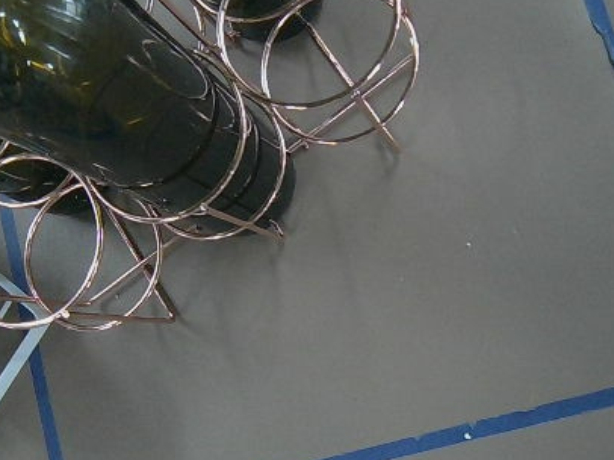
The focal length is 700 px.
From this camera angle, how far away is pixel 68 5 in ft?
0.818

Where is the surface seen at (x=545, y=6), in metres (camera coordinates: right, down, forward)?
(0.140, -0.131, 0.416)

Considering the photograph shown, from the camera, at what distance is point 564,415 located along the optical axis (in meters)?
0.377

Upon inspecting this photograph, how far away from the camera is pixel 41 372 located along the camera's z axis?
0.471 meters

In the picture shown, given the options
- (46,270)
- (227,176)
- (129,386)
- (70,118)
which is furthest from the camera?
(46,270)

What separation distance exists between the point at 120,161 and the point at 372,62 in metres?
0.201

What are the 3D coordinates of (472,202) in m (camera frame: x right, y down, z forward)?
(0.097, -0.016, 0.410)

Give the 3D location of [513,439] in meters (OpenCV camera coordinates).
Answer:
(0.116, 0.118, 0.382)

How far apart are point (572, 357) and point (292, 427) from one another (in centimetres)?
16.8

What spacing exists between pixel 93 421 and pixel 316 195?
20.6 centimetres

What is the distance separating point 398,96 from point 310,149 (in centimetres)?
6.3

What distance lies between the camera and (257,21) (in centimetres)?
41.7

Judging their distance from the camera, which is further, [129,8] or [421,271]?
[421,271]

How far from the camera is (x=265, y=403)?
1.395 ft

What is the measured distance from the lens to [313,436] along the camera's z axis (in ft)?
1.357

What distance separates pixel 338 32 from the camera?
1.474 ft

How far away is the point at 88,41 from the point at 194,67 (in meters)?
0.070

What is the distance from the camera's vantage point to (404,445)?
0.398m

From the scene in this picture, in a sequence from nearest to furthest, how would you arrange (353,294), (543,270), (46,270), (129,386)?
(543,270) → (353,294) → (129,386) → (46,270)

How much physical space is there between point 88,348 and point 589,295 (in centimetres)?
31.4

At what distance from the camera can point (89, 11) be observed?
0.255 metres

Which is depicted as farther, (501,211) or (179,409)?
(179,409)
